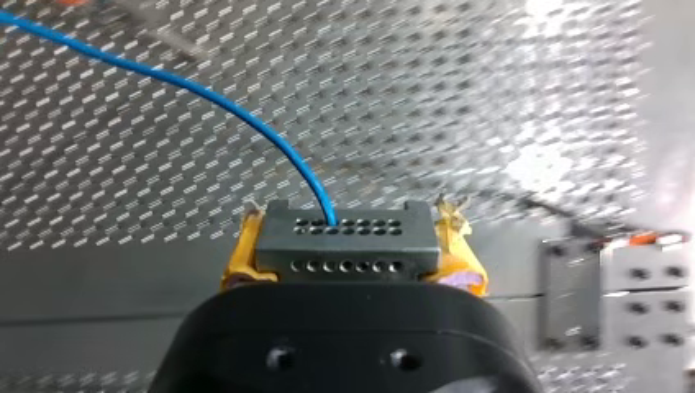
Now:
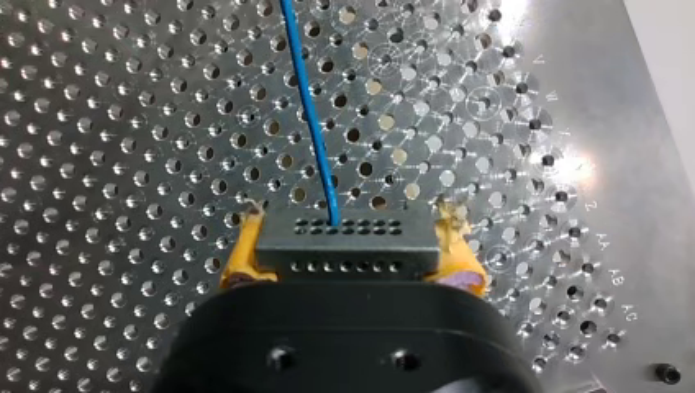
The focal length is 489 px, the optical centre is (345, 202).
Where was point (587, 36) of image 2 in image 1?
[666, 16]
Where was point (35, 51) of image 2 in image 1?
out of view
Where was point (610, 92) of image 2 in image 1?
[668, 55]
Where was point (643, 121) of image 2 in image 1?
[680, 79]
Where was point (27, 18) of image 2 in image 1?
out of view
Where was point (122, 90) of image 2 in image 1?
out of view
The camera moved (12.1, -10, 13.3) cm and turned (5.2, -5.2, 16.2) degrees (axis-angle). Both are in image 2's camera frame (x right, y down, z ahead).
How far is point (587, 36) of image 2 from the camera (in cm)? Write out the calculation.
In image 1: (666, 16)
Lens distortion: small
Corrected for the turn = (666, 16) rotated by (-5.2, 5.2, -16.2) degrees = (657, -34)
Parallax in x = 657 − 587 = 70 px
Pixels from centre = 657 − 345 = 312 px
Depth = (focal length × move right − pixels from centre × move ahead) ÷ parallax = (489 × 12.1 − 312 × 13.3) ÷ 70 = (5916.9 − 4149.6) ÷ 70 = 1767.3 ÷ 70 = 25.2 cm
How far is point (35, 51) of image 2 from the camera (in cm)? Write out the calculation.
In image 1: out of view, so can't triangulate
Depth ≈ 28.1 cm
